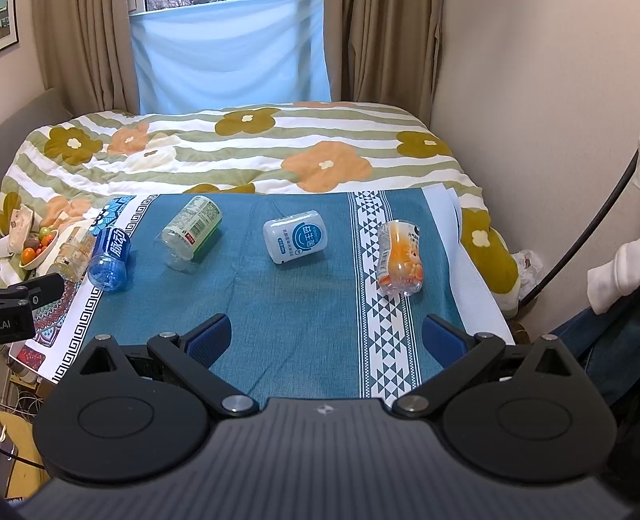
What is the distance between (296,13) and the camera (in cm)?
120.2

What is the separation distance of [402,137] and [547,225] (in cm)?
63.8

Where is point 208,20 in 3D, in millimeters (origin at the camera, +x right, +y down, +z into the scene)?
(-613, -1201, 1161)

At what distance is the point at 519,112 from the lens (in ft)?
2.437

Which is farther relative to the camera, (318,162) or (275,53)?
(275,53)

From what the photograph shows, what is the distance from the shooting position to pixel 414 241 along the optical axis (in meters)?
0.373

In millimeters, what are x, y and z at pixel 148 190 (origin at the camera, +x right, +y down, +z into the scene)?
(-591, -186, 872)

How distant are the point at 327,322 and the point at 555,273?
500 millimetres

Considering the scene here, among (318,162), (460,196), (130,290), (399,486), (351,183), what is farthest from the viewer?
(318,162)

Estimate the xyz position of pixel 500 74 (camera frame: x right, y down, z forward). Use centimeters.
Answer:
(62.4, -60.3, 78.5)

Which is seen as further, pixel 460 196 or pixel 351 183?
pixel 351 183

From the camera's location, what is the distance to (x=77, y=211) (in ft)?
2.650

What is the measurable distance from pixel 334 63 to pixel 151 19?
1075 mm

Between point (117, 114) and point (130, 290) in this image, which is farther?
point (117, 114)

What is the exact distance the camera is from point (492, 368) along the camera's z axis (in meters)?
0.072

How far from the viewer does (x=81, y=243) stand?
38.2cm

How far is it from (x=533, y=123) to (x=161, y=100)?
72.94 inches

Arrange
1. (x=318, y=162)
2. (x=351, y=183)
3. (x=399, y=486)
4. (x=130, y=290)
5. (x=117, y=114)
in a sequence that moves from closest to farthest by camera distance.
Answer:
(x=399, y=486)
(x=130, y=290)
(x=351, y=183)
(x=318, y=162)
(x=117, y=114)

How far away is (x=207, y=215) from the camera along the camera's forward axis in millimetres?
425

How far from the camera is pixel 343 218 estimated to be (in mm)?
493

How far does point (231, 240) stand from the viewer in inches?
17.97

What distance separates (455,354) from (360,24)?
1.544m

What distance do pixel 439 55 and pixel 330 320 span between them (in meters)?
1.423
